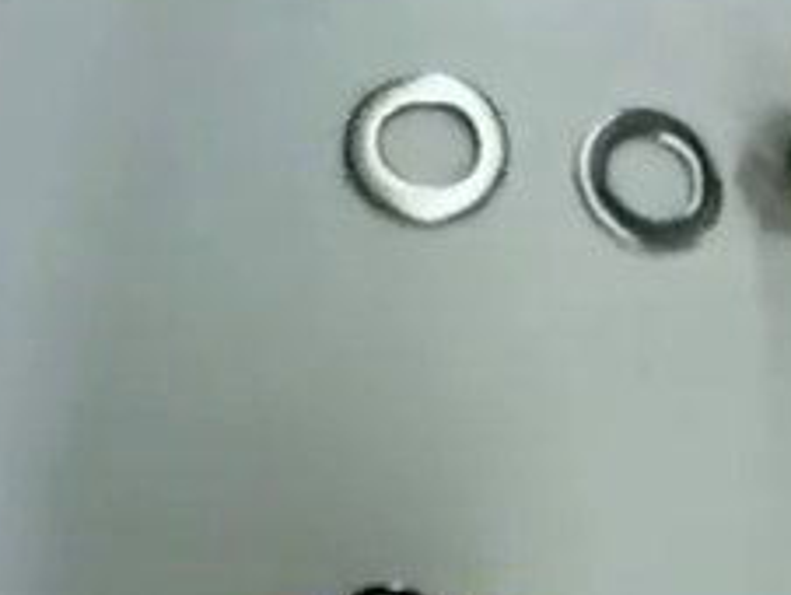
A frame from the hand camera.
Input: Range to the small washer at column 425, row 204? No need to be exact.
Output: 6 in
